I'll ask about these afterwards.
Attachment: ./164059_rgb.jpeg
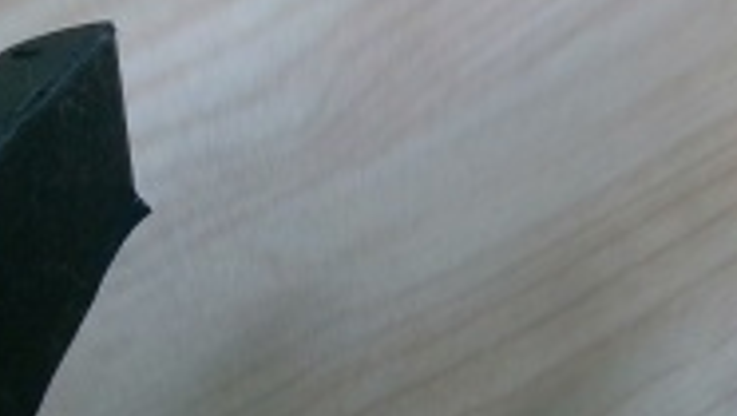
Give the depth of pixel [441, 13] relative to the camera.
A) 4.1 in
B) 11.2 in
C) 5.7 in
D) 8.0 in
C)
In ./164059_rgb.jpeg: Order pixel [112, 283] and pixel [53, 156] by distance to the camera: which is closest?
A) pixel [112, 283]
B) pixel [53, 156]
B)
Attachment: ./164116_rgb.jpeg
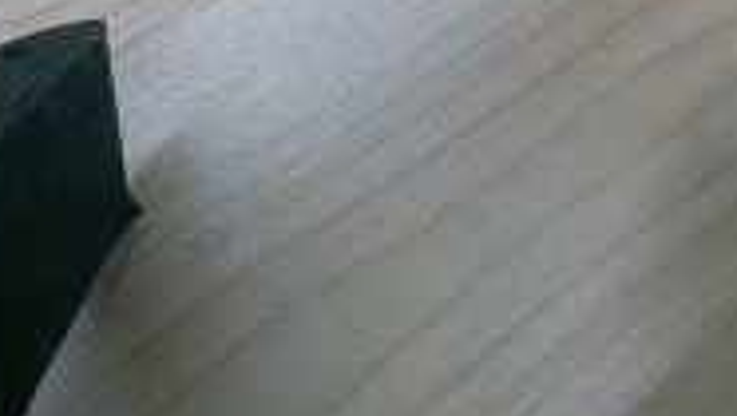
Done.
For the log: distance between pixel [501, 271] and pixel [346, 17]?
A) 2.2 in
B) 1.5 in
B)
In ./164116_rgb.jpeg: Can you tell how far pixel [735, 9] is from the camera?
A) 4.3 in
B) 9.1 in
A)
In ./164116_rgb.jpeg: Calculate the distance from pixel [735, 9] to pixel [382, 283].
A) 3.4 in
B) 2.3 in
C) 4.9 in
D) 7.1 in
B)
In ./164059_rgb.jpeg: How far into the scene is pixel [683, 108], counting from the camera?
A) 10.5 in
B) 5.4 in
B)
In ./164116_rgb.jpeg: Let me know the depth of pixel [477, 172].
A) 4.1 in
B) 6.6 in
A)
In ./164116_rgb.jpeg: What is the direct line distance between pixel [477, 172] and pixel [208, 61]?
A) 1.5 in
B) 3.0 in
A)
